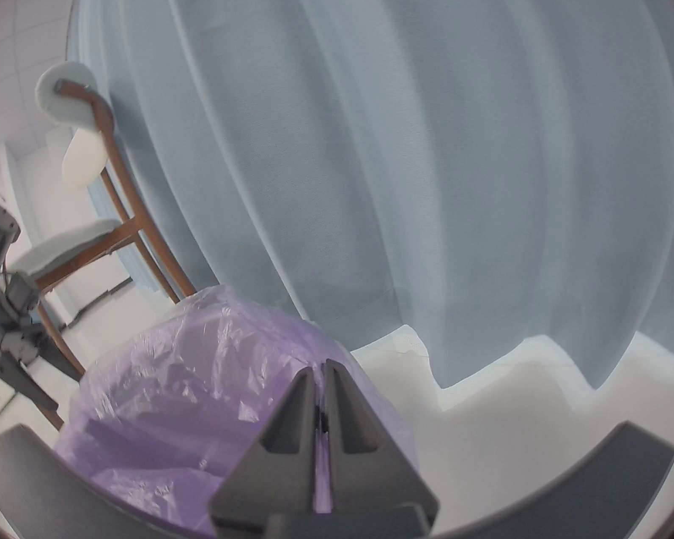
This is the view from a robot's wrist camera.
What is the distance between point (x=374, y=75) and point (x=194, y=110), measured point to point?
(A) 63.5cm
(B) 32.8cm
(B)
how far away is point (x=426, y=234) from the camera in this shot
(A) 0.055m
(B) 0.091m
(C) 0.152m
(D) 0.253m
(C)
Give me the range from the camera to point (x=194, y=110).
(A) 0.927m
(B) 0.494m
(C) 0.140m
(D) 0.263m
(D)
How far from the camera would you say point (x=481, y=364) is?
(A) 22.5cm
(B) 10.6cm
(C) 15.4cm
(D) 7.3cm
(A)
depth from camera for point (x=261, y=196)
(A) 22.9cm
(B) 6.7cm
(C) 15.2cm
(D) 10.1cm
(A)
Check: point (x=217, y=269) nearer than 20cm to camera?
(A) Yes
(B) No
(B)
